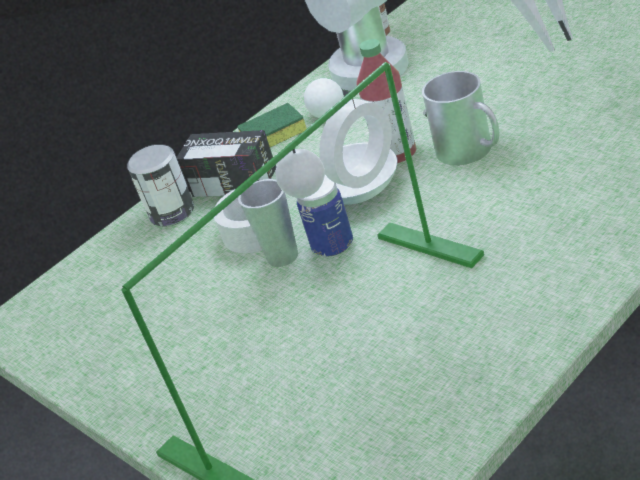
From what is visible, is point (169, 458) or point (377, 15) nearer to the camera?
point (169, 458)

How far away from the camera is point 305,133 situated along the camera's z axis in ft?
4.021

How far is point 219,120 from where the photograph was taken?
141.09 inches

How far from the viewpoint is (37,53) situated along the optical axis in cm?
438.8

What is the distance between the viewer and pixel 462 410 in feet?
4.058

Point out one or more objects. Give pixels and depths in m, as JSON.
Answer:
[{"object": "cup", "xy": [270, 221], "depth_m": 1.474}, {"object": "can", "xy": [161, 185], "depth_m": 1.632}]

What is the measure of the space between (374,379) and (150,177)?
518 millimetres

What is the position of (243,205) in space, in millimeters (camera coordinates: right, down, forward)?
(-104, -47, 1469)

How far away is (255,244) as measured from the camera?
5.134 ft

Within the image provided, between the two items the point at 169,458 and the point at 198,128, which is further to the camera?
the point at 198,128

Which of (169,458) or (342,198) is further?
(342,198)

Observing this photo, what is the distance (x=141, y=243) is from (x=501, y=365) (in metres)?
0.641

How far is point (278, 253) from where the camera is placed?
1514 mm

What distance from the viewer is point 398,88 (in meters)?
1.600

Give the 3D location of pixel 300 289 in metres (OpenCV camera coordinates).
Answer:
(-0.027, 0.068, 1.480)

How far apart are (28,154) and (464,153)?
2.456 m

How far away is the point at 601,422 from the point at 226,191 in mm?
992

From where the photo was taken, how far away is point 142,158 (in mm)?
1644
